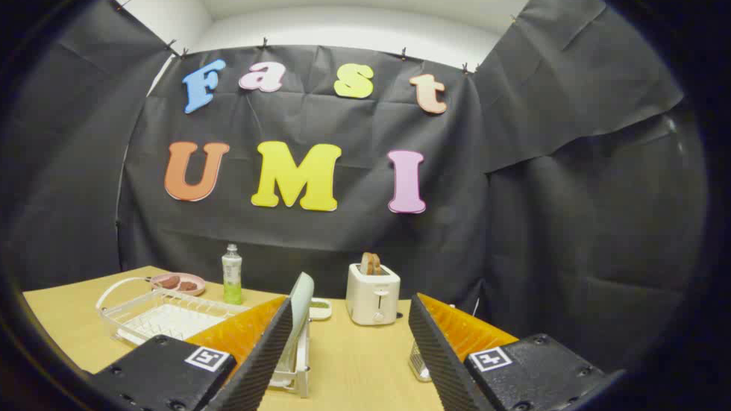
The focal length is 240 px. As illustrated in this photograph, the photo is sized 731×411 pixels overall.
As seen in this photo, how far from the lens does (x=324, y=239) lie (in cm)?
92.0

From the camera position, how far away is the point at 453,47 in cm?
114.1

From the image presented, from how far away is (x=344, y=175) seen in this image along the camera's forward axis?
96.0 cm

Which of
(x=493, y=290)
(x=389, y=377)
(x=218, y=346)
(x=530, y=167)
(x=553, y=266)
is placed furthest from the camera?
(x=493, y=290)

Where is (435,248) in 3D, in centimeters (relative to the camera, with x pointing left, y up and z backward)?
(-30.9, -21.3, -100.7)

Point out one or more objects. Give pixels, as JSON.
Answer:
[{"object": "plate", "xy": [301, 307]}]

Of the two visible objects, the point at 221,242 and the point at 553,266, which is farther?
the point at 221,242

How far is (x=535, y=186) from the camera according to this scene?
2.323ft

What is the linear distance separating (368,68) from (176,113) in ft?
3.311

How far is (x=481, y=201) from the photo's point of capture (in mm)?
1037

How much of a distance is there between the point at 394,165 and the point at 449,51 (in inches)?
39.48

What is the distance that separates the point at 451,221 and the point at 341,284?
569mm

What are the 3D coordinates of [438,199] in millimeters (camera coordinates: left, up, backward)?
(-325, 30, -1030)

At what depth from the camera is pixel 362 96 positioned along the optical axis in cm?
100.2

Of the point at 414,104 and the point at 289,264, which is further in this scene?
the point at 414,104

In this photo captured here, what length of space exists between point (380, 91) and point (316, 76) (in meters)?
0.316

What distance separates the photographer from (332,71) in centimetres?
98.8

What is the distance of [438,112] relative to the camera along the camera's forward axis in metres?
1.056
